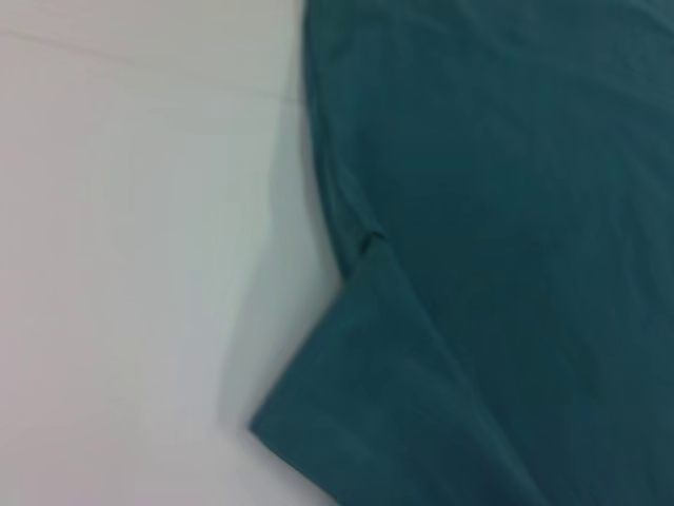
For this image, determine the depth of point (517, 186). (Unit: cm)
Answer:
31.1
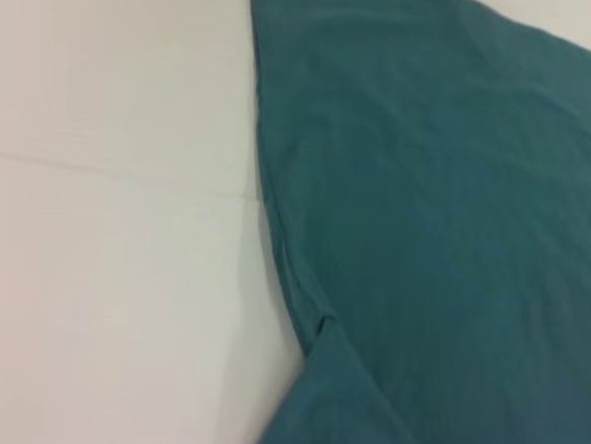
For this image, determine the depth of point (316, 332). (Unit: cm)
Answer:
29.1
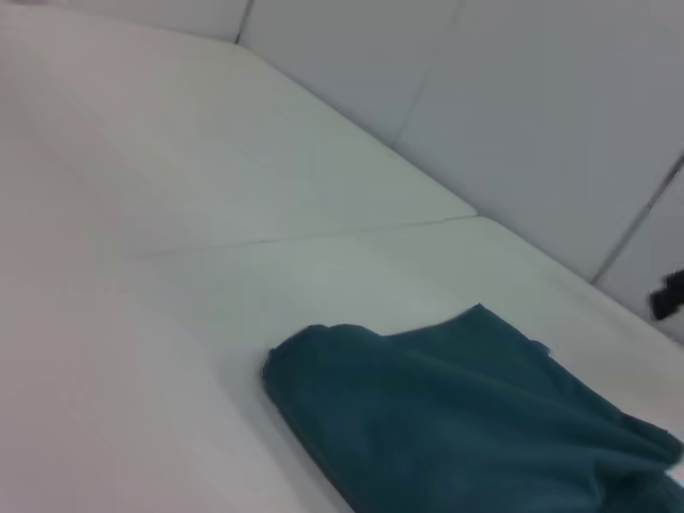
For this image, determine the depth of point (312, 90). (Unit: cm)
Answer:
112.7
